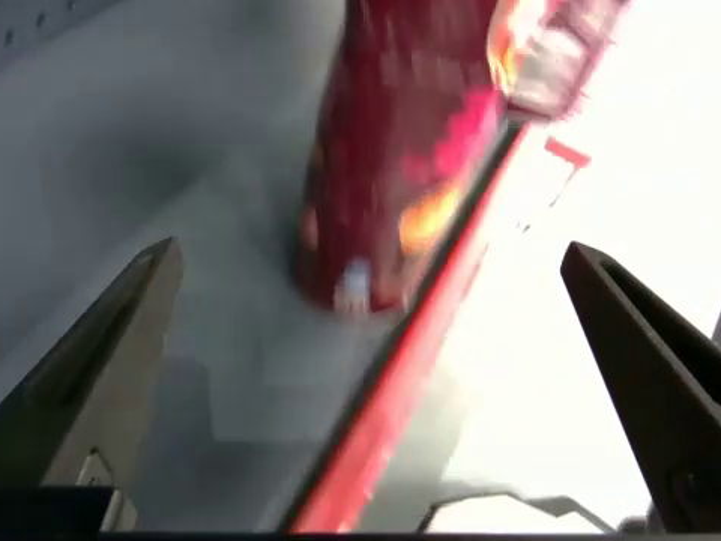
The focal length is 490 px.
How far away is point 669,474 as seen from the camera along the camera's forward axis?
87 millimetres

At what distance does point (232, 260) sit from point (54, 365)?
0.558ft

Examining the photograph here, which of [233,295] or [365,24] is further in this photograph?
[233,295]

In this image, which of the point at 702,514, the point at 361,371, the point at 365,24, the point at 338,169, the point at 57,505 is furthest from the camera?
the point at 361,371

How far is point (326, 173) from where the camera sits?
0.627ft

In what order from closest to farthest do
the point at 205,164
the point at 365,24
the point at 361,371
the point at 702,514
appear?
the point at 702,514
the point at 365,24
the point at 361,371
the point at 205,164

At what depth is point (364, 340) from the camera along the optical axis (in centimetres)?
23.4

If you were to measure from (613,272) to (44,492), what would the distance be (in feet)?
0.38

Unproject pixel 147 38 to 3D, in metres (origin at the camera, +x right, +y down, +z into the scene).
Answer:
(-0.147, -0.161, 0.337)

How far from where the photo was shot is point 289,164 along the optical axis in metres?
0.29

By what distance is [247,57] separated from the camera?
340mm

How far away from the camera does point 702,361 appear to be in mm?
90

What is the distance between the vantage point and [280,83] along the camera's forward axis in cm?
32.9

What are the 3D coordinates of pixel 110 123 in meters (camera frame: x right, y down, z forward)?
(-0.148, -0.086, 0.285)

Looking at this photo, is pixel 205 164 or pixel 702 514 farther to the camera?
pixel 205 164

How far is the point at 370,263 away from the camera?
213mm

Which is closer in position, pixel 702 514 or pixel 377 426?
pixel 702 514

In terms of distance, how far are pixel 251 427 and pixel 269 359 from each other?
31 mm

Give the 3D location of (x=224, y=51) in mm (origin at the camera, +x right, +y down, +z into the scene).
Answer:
(-95, -152, 341)

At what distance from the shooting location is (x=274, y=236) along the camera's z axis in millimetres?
260

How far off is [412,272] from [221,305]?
0.09 meters

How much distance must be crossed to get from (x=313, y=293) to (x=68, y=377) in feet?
0.53

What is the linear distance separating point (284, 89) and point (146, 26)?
116 millimetres
